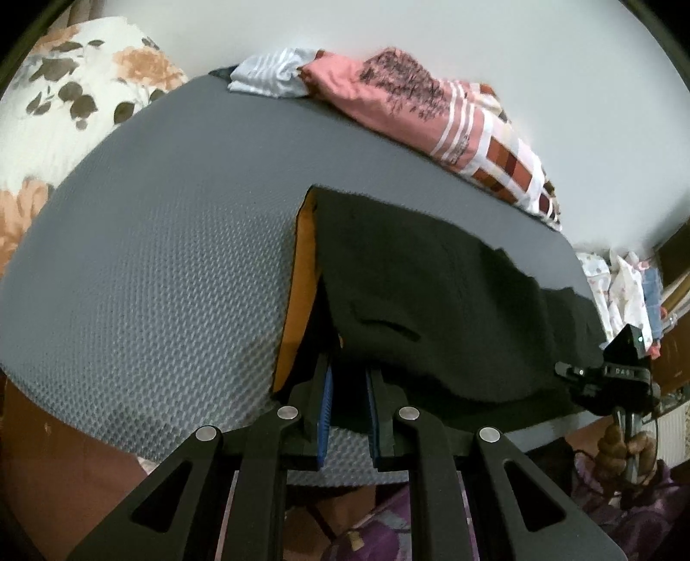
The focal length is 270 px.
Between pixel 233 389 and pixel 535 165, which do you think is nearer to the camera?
pixel 233 389

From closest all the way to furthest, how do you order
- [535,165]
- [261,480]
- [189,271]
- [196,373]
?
[261,480] → [196,373] → [189,271] → [535,165]

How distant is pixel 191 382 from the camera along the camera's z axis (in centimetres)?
14.1

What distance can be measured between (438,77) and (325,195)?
0.522 meters

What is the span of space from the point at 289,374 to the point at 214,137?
0.292m

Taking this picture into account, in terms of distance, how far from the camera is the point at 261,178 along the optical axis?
0.825ft

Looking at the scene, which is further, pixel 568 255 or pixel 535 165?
pixel 568 255

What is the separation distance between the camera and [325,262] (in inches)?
6.27

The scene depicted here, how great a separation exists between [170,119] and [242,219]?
0.230 meters

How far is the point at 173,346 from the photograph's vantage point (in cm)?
14.7

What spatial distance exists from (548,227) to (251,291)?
82.3 centimetres

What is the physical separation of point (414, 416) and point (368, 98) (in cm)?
46.1

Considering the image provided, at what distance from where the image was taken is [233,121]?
0.289 m

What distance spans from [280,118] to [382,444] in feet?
1.372

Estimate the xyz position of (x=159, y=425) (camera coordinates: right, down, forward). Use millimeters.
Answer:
(-116, 85, 118)

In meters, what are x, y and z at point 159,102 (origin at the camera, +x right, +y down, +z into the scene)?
(-0.298, -0.297, 0.261)

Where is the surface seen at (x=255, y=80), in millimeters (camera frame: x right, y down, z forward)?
(-163, -372, 344)

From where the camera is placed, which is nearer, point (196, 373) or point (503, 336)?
point (196, 373)

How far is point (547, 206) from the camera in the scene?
54.4cm

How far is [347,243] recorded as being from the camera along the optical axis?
173 millimetres

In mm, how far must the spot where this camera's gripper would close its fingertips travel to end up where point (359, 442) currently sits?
70

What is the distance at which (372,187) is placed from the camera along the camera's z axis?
31.5cm

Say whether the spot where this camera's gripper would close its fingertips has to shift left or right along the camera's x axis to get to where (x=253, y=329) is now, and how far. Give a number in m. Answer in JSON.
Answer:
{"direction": "left", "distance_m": 0.064}

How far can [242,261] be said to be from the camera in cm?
19.8

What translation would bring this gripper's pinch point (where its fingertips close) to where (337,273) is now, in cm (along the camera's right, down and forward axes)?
(-0.5, -4.4, 2.7)

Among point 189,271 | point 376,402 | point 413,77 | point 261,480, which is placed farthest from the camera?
point 413,77

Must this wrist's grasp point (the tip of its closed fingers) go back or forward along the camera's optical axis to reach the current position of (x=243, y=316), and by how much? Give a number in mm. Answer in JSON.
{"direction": "forward", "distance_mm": 47}
